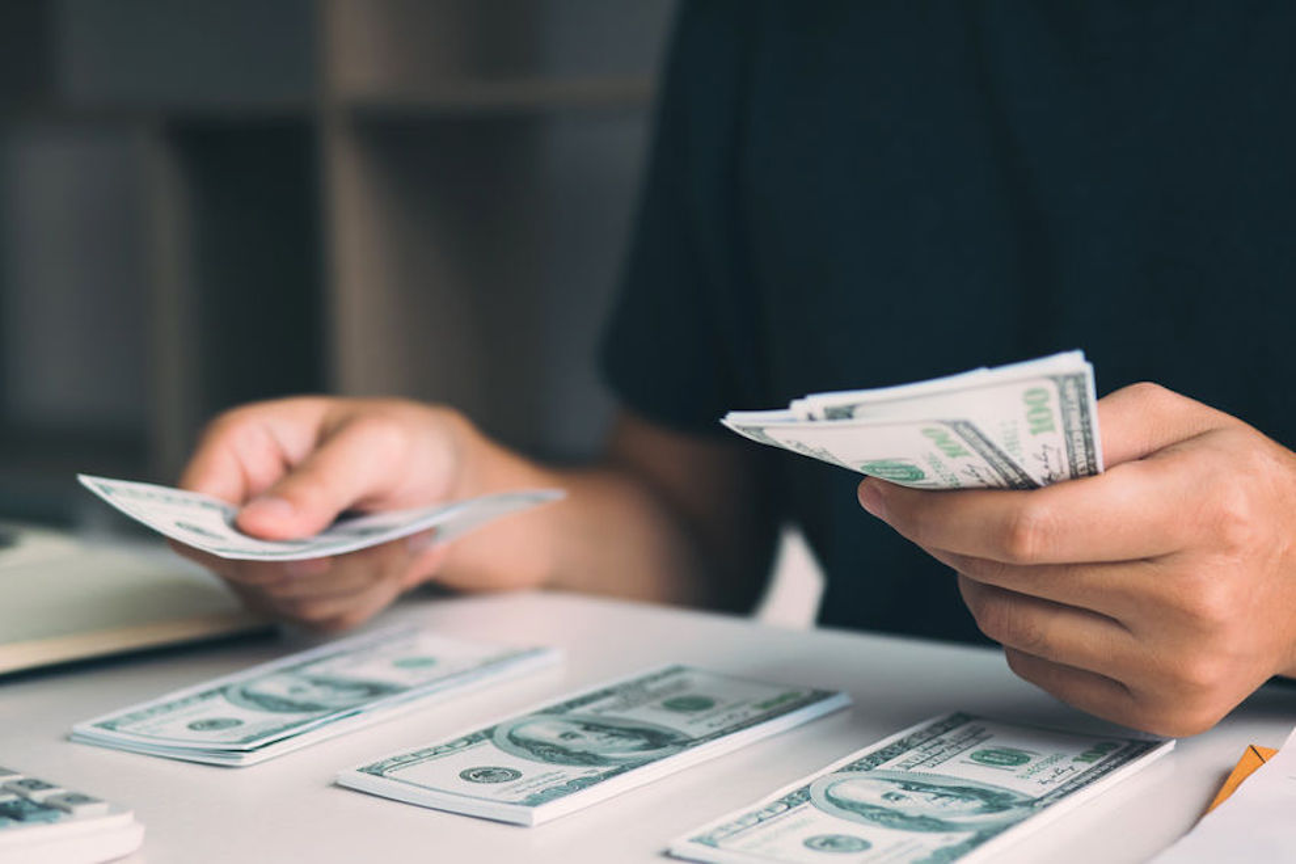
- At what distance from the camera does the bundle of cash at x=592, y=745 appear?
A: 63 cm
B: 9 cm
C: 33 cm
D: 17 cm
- A
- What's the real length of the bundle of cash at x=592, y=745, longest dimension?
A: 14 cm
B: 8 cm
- A
